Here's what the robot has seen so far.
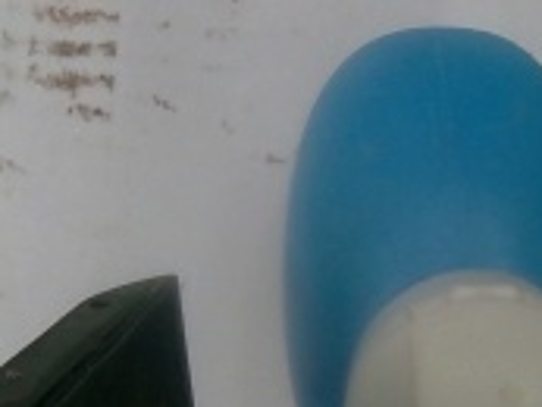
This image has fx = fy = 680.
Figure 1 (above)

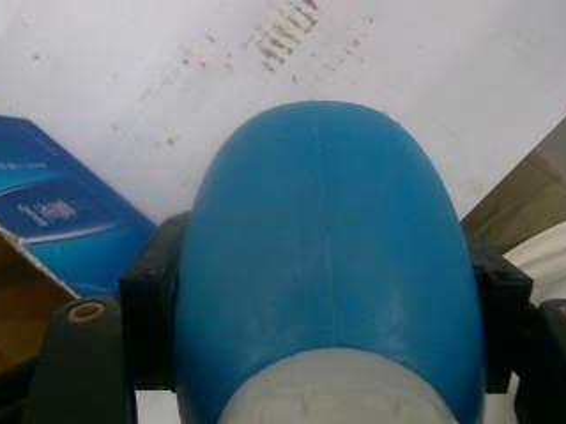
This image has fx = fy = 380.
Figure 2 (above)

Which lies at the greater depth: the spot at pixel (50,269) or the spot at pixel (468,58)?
the spot at pixel (468,58)
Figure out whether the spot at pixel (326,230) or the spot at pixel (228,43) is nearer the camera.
the spot at pixel (326,230)
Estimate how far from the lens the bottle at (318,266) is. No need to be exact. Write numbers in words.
seven centimetres
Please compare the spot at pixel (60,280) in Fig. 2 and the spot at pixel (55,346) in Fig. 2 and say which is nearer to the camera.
the spot at pixel (55,346) in Fig. 2
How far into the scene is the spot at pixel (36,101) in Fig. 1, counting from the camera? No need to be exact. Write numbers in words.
twenty-eight centimetres
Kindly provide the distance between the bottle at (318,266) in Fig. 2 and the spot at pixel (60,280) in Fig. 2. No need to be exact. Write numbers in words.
twenty-two centimetres
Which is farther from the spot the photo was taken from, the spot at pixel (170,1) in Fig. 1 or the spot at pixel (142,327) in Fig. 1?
the spot at pixel (170,1) in Fig. 1
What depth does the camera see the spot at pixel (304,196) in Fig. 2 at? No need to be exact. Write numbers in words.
eight centimetres
